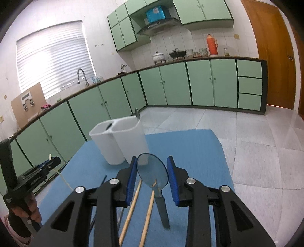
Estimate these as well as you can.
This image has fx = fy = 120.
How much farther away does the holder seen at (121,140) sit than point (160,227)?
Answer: Approx. 11.8 cm
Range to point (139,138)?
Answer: Approx. 28.3 cm
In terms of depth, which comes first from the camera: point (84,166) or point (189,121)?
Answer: Point (84,166)
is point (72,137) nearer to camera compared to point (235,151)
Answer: Nope
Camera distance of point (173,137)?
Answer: Approx. 40.6 cm
